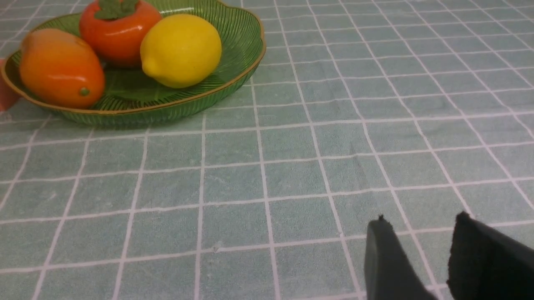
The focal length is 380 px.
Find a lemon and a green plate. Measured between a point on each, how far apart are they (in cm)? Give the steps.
Lemon: at (180, 45), depth ≈ 35.7 cm
Green plate: at (130, 111), depth ≈ 30.4 cm
Difference across the image ≈ 7.4 cm
Depth difference = 35.7 − 30.4 = 5.3 cm
Straight-line distance = √(difference across the image² + depth difference²) = √(7.4² + 5.3²) = 9.1 cm
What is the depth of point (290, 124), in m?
0.348
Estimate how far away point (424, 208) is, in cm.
27.4
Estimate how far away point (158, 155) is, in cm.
31.7
